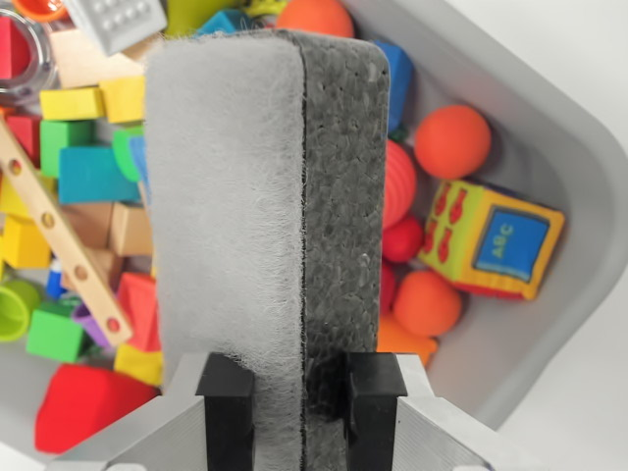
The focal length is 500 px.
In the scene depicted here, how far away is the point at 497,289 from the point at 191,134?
33.5 centimetres

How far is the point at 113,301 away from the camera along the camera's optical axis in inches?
16.09

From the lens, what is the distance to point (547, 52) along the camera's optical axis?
0.405m

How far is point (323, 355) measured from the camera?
13.7cm

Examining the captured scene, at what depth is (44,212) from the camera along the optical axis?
0.410 meters

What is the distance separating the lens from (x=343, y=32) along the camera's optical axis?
1.239 feet

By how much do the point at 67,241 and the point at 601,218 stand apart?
42.0 centimetres

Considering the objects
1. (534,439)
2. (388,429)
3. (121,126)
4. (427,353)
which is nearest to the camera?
(388,429)

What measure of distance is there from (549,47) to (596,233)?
15.3 centimetres

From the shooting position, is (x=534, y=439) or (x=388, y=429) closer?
(x=388, y=429)

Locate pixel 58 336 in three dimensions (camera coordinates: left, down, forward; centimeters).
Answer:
(24.4, 9.2, 46.7)

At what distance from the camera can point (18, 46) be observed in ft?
1.309

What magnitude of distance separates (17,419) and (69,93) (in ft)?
1.034

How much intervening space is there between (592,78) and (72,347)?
20.35 inches

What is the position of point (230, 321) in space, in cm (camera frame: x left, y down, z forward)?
(2.4, 2.3, 13.4)

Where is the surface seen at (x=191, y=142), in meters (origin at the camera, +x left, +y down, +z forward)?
(0.032, -0.024, 0.125)

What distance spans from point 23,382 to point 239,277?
474 mm

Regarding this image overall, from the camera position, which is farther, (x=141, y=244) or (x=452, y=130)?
(x=141, y=244)

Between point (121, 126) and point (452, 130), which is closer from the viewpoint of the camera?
point (452, 130)

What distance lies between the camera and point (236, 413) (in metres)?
0.122

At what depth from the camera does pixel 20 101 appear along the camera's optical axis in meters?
0.425

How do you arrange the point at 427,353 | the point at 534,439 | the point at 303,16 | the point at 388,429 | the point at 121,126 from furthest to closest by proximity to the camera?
the point at 534,439
the point at 427,353
the point at 121,126
the point at 303,16
the point at 388,429

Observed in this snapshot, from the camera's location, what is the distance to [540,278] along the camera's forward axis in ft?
1.330
